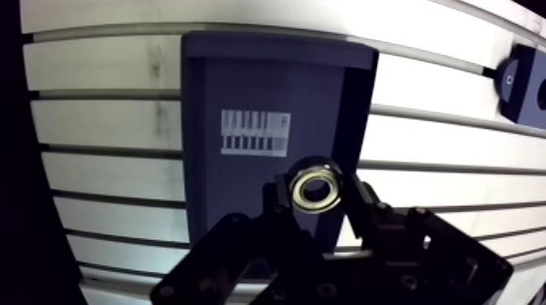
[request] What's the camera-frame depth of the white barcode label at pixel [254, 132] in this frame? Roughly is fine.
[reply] 23 centimeters
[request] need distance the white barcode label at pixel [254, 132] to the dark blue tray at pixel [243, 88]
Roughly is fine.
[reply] 3 centimeters
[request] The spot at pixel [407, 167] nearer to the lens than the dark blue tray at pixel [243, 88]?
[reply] no
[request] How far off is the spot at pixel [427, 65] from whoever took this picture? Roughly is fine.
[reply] 22 centimeters
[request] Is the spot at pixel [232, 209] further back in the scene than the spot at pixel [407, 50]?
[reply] yes
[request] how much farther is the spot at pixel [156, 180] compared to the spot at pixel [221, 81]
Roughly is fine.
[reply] 4 centimeters
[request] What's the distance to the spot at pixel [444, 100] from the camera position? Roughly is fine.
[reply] 23 centimeters
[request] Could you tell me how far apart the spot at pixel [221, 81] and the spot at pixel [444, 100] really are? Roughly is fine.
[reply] 19 centimeters
